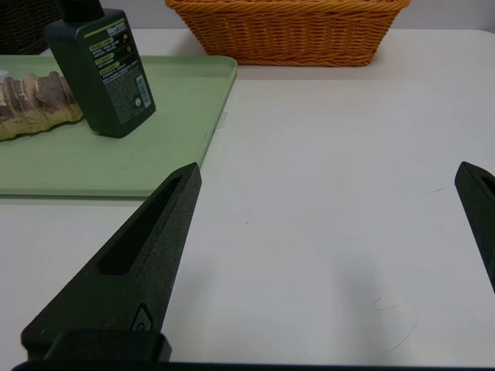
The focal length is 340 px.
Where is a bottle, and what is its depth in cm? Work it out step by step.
Position in the image: (102, 78)
Edges: (65, 77), (137, 50)
Apparent size = √((137 - 65)² + (77 - 50)²) = 77 px
Real size ≈ 6.6 cm
Depth = focal length × real size / apparent size = 340 × 6.6 / 77 = 29.1 cm
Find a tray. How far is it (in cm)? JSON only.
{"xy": [120, 170], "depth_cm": 28.8}
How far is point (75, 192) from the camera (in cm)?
26.4
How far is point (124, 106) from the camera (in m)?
0.32
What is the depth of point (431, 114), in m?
0.36
